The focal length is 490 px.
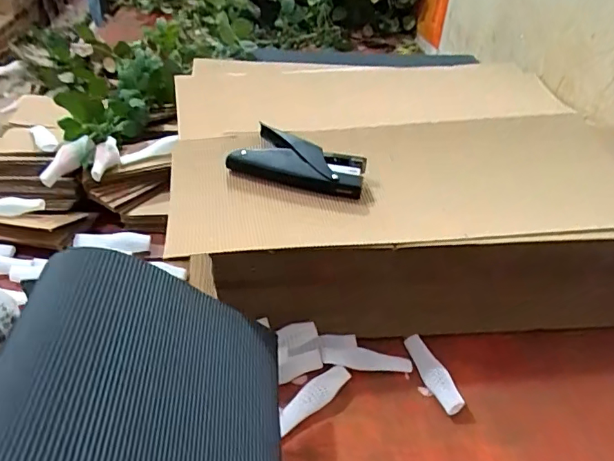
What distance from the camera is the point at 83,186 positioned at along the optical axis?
0.709 m

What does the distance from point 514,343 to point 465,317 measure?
70mm

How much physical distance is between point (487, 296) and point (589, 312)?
13.8cm

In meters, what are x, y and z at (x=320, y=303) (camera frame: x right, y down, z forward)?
(0.015, 0.084, 0.568)

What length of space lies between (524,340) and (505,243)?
0.519 feet

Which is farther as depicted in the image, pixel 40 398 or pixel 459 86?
pixel 459 86

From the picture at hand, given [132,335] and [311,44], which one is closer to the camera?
[132,335]

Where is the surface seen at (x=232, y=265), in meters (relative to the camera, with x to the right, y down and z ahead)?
(-0.074, 0.035, 0.488)

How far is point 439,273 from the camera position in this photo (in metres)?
0.532

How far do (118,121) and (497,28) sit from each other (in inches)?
31.69

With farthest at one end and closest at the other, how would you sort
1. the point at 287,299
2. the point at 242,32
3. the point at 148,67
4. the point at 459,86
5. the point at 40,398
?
the point at 242,32 → the point at 459,86 → the point at 148,67 → the point at 287,299 → the point at 40,398

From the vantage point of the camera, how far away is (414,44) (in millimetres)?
1566

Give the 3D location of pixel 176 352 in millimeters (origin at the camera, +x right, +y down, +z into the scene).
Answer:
(-114, 106, 431)

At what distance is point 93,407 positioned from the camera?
0.419 m

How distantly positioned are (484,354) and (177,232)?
1.530ft

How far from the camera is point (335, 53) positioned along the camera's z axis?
4.799 ft

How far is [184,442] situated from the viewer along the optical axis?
0.430 metres

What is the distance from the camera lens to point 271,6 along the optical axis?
1.464 metres

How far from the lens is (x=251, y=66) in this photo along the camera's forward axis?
83.0 centimetres

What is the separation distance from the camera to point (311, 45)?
1.381 meters

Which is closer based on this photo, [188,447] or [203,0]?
[188,447]

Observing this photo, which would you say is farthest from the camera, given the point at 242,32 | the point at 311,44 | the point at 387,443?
the point at 311,44

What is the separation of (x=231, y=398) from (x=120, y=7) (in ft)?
5.326
